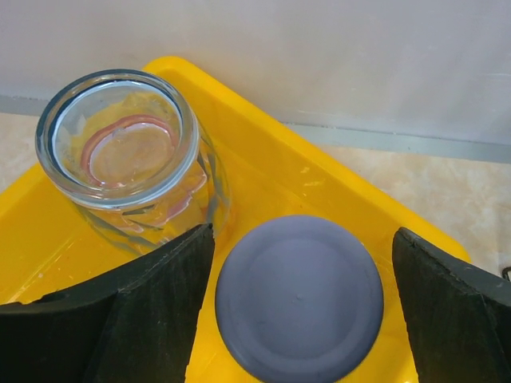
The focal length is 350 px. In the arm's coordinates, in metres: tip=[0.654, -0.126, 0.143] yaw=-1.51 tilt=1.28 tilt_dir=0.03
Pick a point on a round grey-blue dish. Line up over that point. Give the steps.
Round grey-blue dish: pixel (299, 299)
Going straight down, the gripper lands at: (299, 236)
Gap right in the image ≈ -0.003 m
Gap up in the image ≈ -0.029 m
Image right, in the arm's axes = (cos(yaw), sin(yaw)) = (cos(-1.51), sin(-1.51)) = (0.061, -0.998)
Image up, in the arm's axes = (-sin(yaw), cos(yaw)) = (0.998, 0.061)
Move = gap right × image right + gap up × image up = -0.003 × (0.061, -0.998) + (-0.029) × (0.998, 0.061) = (-0.029, 0.001) m
Target = tip + move = (0.654, -0.126) + (-0.029, 0.001) = (0.625, -0.125) m
Distance to move = √((-0.029)² + 0.001²) = 0.029 m
Already lined up (within 0.02 m)? 0.029 ≥ 0.02, so no
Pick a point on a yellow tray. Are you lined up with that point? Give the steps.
Yellow tray: pixel (274, 167)
Going straight down, the gripper lands at: (299, 236)
Gap right in the image ≈ -0.011 m
Gap up in the image ≈ 0.075 m
Image right, in the arm's axes = (cos(yaw), sin(yaw)) = (cos(-1.51), sin(-1.51)) = (0.061, -0.998)
Image up, in the arm's axes = (-sin(yaw), cos(yaw)) = (0.998, 0.061)
Move = gap right × image right + gap up × image up = -0.011 × (0.061, -0.998) + 0.075 × (0.998, 0.061) = (0.074, 0.016) m
Target = tip + move = (0.654, -0.126) + (0.074, 0.016) = (0.728, -0.110) m
Distance to move = √(0.074² + 0.016²) = 0.076 m
Lined up (within 0.02 m)? 0.076 ≥ 0.02, so no
